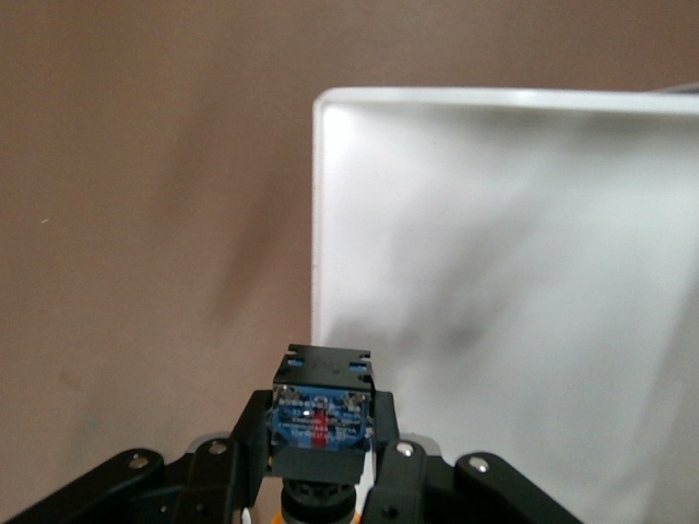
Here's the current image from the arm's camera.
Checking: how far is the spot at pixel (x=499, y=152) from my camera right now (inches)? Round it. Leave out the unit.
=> 8
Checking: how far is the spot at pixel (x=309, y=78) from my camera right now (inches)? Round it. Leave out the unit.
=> 15
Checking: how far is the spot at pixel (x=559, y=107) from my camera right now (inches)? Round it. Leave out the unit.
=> 7
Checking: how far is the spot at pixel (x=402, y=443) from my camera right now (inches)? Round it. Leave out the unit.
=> 5
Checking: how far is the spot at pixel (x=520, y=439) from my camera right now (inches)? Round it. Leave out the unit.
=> 10
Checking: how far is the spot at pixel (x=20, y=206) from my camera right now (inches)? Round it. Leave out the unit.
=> 19
